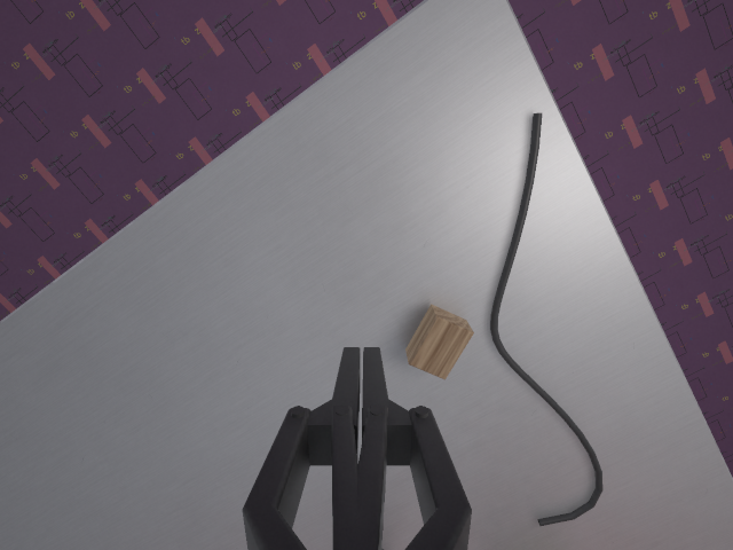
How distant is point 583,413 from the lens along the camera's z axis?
0.328m

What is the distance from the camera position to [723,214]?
1128 millimetres

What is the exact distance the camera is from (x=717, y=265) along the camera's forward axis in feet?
3.856

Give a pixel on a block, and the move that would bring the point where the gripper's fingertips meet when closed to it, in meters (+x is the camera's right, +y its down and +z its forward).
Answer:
(439,342), offset (0.056, 0.008, 0.103)

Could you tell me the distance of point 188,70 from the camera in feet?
3.321

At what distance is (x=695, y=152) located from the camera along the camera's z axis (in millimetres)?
1074

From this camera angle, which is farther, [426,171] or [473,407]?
[473,407]

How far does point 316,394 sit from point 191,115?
1005 mm

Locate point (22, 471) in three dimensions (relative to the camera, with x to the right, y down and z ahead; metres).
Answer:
(-0.316, 0.180, 0.348)

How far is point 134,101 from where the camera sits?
40.77 inches

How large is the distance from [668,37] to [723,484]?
1.127m

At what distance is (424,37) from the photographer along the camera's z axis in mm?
241

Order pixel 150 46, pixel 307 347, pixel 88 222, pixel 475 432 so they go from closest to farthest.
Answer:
pixel 307 347, pixel 475 432, pixel 150 46, pixel 88 222

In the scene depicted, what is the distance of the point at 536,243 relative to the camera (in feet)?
0.925

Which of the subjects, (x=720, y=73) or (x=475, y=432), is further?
(x=720, y=73)

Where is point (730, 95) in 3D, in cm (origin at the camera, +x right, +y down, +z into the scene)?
(98.6, -48.6, 102.9)

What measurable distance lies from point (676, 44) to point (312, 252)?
4.109 ft

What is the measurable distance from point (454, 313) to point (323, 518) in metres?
0.241
